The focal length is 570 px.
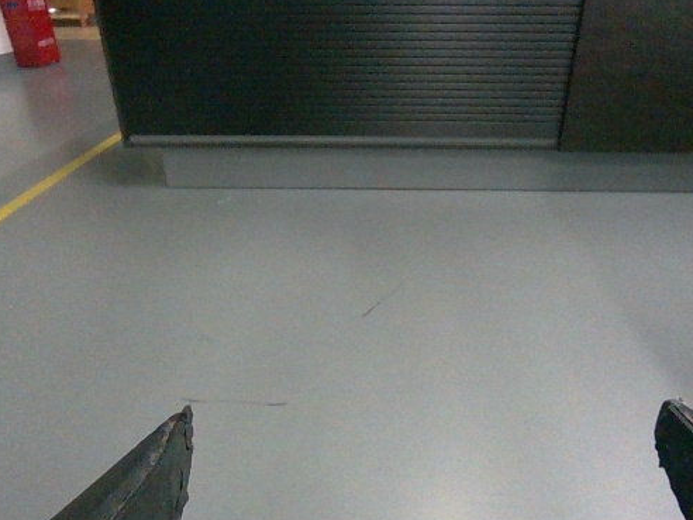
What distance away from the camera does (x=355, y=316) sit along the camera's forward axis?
1.232 meters

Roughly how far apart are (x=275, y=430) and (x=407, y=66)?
44.94 inches

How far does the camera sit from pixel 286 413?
3.158ft

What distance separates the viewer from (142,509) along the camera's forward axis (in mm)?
81

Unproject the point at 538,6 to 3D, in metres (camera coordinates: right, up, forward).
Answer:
(0.520, 0.684, 1.555)

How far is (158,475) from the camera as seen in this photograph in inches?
3.31

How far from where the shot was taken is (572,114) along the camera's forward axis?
165.9 cm

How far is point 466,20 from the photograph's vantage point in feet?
5.200

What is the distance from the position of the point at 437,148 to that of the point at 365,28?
1.364 feet

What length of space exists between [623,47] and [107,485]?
5.897 feet

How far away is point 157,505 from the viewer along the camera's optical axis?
0.084m

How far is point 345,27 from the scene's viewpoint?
1617 mm

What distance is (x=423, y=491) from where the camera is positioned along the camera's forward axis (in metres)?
0.807

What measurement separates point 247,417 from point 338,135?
103.6cm

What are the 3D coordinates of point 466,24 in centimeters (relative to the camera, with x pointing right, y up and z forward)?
(33.3, 64.6, 159.1)

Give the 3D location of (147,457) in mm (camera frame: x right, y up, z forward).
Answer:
(-31, -30, 86)

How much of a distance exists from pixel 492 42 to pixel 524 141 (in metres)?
0.301
